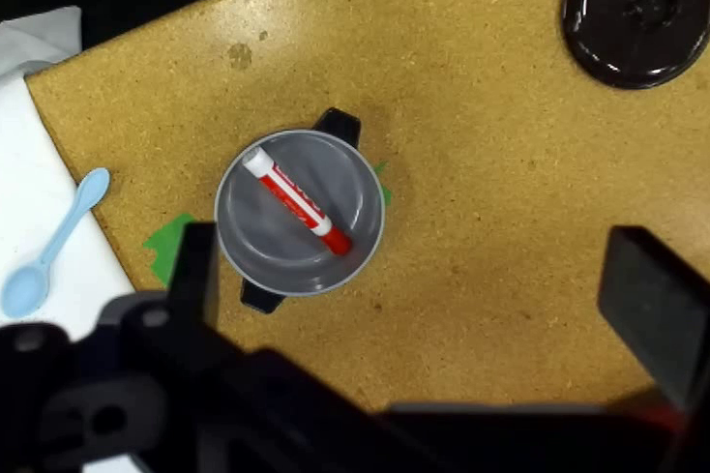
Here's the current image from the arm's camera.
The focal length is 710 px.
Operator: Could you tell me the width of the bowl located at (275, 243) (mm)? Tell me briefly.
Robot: The bowl located at (275, 243) is approximately 133 mm in width.
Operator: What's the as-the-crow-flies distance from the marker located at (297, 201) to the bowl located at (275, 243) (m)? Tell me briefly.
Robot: The distance from the marker located at (297, 201) to the bowl located at (275, 243) is 0.065 m.
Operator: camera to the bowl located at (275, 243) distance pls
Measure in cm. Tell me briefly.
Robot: Along the camera's viewing axis, the bowl located at (275, 243) is 57.5 cm out.
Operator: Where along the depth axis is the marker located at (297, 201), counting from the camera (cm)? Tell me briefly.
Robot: The marker located at (297, 201) has a depth from the camera of 52.4 cm.
